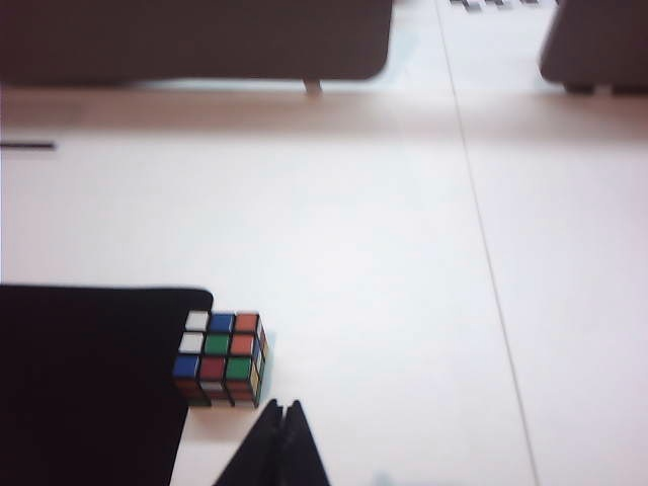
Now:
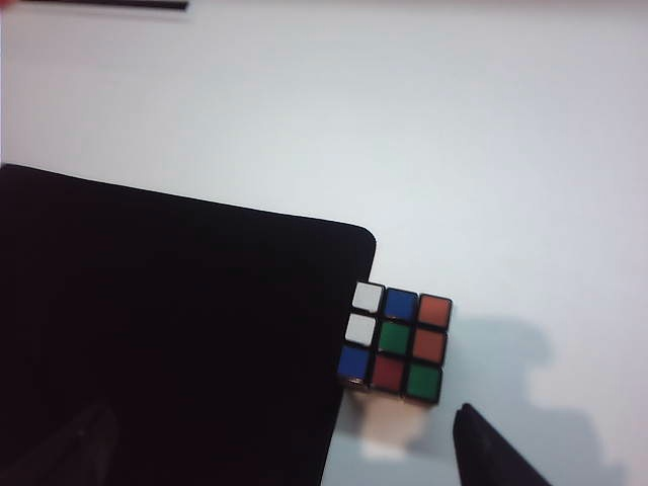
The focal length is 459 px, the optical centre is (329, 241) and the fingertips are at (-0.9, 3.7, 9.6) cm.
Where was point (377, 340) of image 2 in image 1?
[204, 348]
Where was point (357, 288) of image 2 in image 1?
[189, 315]
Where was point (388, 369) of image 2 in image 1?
[212, 366]
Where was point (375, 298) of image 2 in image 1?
[202, 319]
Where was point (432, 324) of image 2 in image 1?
[245, 331]
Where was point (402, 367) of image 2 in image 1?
[222, 363]
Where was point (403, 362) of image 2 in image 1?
[223, 360]
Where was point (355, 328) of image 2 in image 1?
[187, 342]
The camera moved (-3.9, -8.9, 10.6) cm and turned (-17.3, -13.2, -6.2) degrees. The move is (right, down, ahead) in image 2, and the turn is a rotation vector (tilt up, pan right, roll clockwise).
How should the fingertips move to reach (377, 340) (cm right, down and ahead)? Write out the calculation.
In image 1: (204, 348)
Lens distortion: small
With the camera's turn undone = (204, 348) rotated by (17.3, 13.2, 6.2) degrees = (312, 198)
Shift in y = 198 − 340 = -142 px
Pixels from centre = 198 − 241 = -43 px
Depth = (focal length × move down − pixels from centre × move ahead) / shift = (459 × (-8.9) − (-43) × 10.6) / (-142) = (-4085.1 − (-455.8)) / (-142) = -3629.3 / (-142) = 25.6 cm
Right of the camera = (x − centre x) × depth / focal length = (377 − 329) × 25.6 / 459 = 2.7 cm
Down from the camera = (y − centre y) × depth / focal length = (340 − 241) × 25.6 / 459 = 5.5 cm
Offset = (right, down, depth) − fingertips = (2.7, 5.5, 25.6) − (-0.9, 3.7, 9.6) = (3.6, 1.8, 16.0) cm
Between the fingers? no
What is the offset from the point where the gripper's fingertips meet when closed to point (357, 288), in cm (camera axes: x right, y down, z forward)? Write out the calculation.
In image 1: (189, 315)
Lens distortion: small
With the camera's turn undone = (189, 315) rotated by (17.3, 13.2, 6.2) degrees = (300, 165)
Shift in y = 165 − 288 = -123 px
Pixels from centre = 165 − 241 = -76 px
Depth = (focal length × move down − pixels from centre × move ahead) / shift = (459 × (-8.9) − (-76) × 10.6) / (-123) = (-4085.1 − (-805.6)) / (-123) = -3279.5 / (-123) = 26.7 cm
Right of the camera = (x − centre x) × depth / focal length = (357 − 329) × 26.7 / 459 = 1.6 cm
Down from the camera = (y − centre y) × depth / focal length = (288 − 241) × 26.7 / 459 = 2.7 cm
Offset = (right, down, depth) − fingertips = (1.6, 2.7, 26.7) − (-0.9, 3.7, 9.6) = (2.5, -1.0, 17.1) cm
Between the fingers? no
